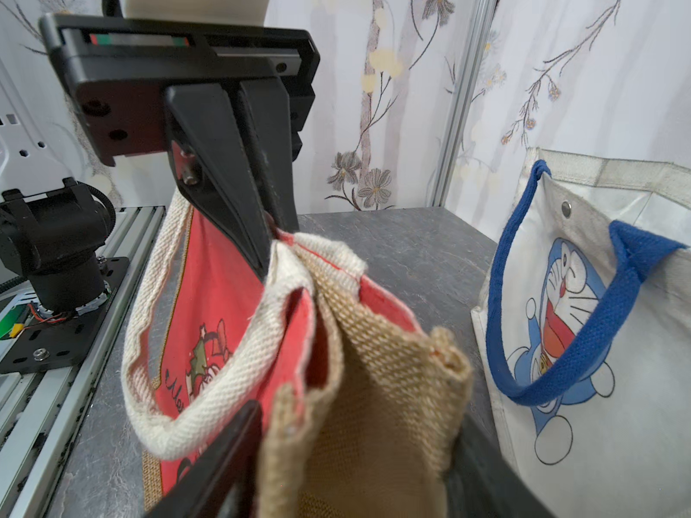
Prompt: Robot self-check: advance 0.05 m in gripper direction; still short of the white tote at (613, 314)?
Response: Yep

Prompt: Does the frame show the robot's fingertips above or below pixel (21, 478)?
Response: Above

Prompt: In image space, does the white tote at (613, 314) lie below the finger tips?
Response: Nope

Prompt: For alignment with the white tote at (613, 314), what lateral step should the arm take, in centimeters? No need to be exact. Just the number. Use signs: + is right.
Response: 15

